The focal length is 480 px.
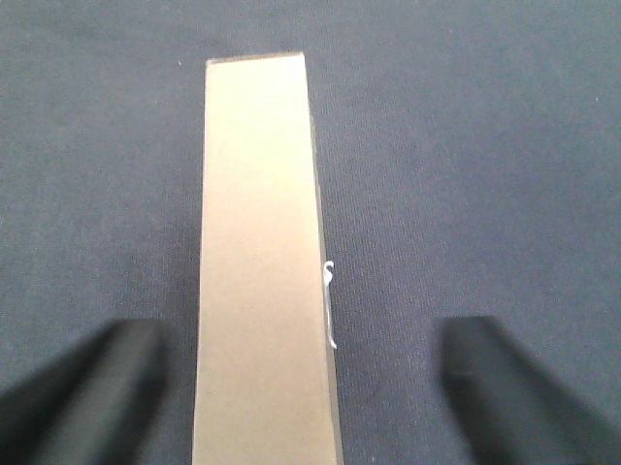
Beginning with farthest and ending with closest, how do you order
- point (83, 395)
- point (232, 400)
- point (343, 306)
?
1. point (343, 306)
2. point (232, 400)
3. point (83, 395)

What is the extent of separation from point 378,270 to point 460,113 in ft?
0.549

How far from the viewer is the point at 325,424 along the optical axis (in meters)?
0.190

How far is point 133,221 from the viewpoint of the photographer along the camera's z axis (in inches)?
14.94

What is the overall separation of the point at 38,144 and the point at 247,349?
310 millimetres

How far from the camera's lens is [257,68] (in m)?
0.241

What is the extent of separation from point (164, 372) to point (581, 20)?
1.746 ft

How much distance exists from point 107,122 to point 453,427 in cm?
36.0

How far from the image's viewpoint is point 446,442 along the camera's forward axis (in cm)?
31.6

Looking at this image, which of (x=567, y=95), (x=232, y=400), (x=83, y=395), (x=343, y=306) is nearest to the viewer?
(x=83, y=395)

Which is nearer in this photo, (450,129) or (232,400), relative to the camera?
(232,400)

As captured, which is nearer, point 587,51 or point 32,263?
point 32,263

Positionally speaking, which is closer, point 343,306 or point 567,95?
point 343,306

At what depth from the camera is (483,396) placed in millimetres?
78

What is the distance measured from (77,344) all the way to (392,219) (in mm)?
250

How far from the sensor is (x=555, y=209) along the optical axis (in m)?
0.390

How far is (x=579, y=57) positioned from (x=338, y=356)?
36.1 centimetres

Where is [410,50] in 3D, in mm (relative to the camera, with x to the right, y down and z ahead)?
(101, -154, 459)

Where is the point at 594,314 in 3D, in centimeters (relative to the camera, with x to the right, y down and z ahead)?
(21.0, 7.3, 35.4)

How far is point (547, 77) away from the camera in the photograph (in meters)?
0.447

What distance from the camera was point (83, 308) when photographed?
35.1 cm

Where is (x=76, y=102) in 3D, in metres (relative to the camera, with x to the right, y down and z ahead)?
(-0.202, -0.098, 0.428)

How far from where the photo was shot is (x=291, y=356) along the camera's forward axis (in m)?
0.201
